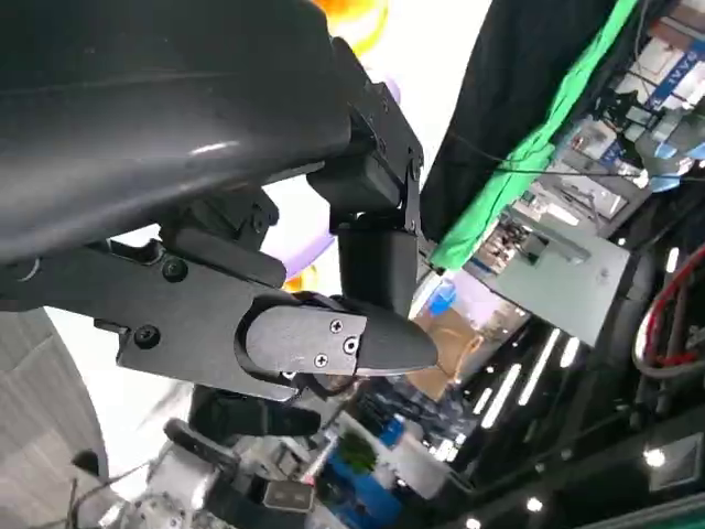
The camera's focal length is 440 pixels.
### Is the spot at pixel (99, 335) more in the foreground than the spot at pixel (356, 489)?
Yes.

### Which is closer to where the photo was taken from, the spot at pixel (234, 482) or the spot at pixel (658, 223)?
The spot at pixel (234, 482).

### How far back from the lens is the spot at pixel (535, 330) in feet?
Roughly 19.7 ft.

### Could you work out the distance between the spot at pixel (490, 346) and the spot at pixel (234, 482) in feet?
Roughly 21.5 ft.

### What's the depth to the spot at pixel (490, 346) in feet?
Roughly 21.4 ft.

